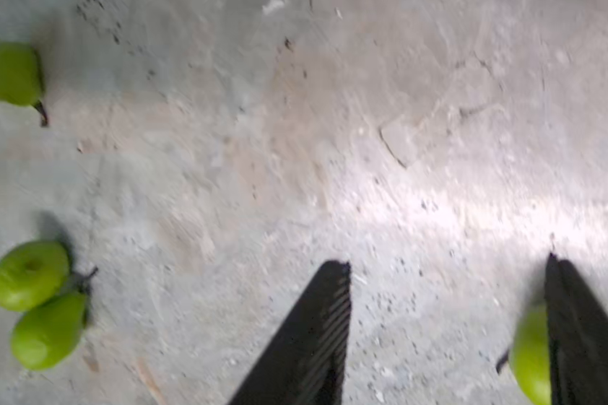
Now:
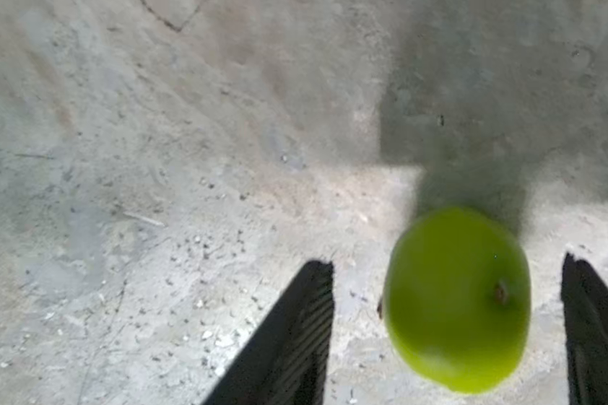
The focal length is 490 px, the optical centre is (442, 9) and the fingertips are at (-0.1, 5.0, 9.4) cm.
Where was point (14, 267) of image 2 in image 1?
[262, 293]
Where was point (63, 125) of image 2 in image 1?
[321, 209]
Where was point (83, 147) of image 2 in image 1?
[329, 224]
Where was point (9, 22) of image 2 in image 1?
[308, 145]
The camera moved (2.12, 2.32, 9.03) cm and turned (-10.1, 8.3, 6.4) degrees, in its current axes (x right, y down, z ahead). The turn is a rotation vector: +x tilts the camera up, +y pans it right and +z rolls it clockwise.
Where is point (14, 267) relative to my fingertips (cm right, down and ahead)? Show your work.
In image 1: (262, 293)
Lens distortion: small
With the camera's turn undone = (262, 293) rotated by (10.1, -8.3, -6.4) degrees = (224, 221)
Disparity in x = 224 - 14 = 210 px
Pixels from centre = 224 - 442 = -218 px
Depth = (focal length · move right - pixels from centre · move ahead) / disparity = (490 · 2.12 - (-218) · 9.03) / 210 = (1038.8 - (-1968.54)) / 210 = 3007.34 / 210 = 14.3 cm
Right of the camera ≈ -12.6 cm
Down from the camera ≈ 7.1 cm
From the fingertips = (right, down, depth) - fingertips = (-12.6, 7.1, 14.3) - (-0.1, 5.0, 9.4) = (-12.5, 2.1, 4.9) cm
Between the fingers? no
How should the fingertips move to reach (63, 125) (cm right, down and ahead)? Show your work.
In image 1: (321, 209)
Lens distortion: small
With the camera's turn undone = (321, 209) rotated by (10.1, -8.3, -6.4) degrees = (270, 136)
Disparity in x = 270 - 63 = 207 px
Pixels from centre = 270 - 442 = -172 px
Depth = (focal length · move right - pixels from centre · move ahead) / disparity = (490 · 2.12 - (-172) · 9.03) / 207 = (1038.8 - (-1553.16)) / 207 = 2591.96 / 207 = 12.5 cm
Right of the camera ≈ -9.7 cm
Down from the camera ≈ 2.8 cm
From the fingertips = (right, down, depth) - fingertips = (-9.7, 2.8, 12.5) - (-0.1, 5.0, 9.4) = (-9.6, -2.2, 3.1) cm
Between the fingers? no
